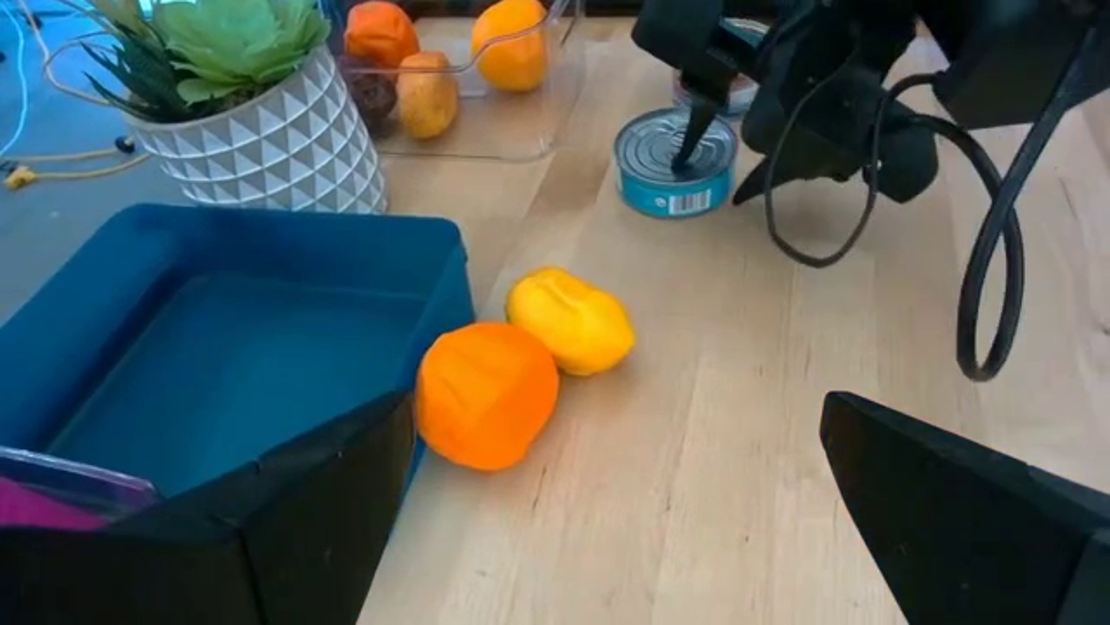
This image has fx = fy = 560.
<question>Is the yellow fruit located at (573,322) too wide to go between the gripper's fingers at their full opening of 1 inch?</question>
<answer>Yep</answer>
<question>quick one: does the orange fruit located at (488,398) move right or left to get to the blue bin located at (208,365)?</question>
<answer>left</answer>
<question>In the photo, is the blue bin located at (208,365) right or left of the yellow fruit located at (573,322)?</question>
<answer>left</answer>
